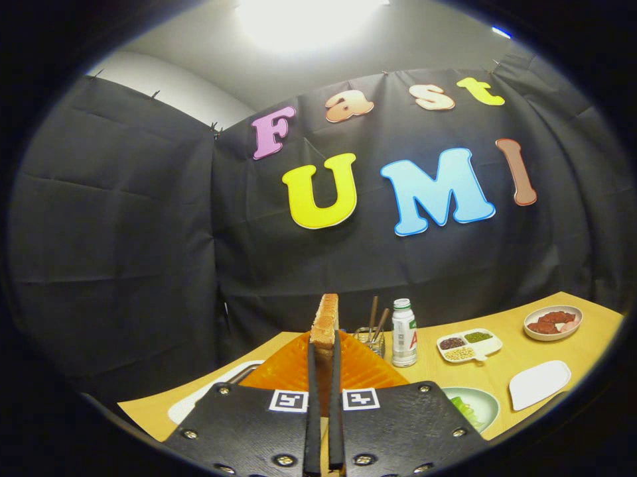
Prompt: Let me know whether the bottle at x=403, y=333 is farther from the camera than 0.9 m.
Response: no

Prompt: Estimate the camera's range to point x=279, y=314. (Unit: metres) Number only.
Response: 0.807

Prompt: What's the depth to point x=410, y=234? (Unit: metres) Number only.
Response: 0.634

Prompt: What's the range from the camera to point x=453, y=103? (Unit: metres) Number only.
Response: 0.543

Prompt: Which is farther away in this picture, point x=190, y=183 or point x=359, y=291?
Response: point x=190, y=183

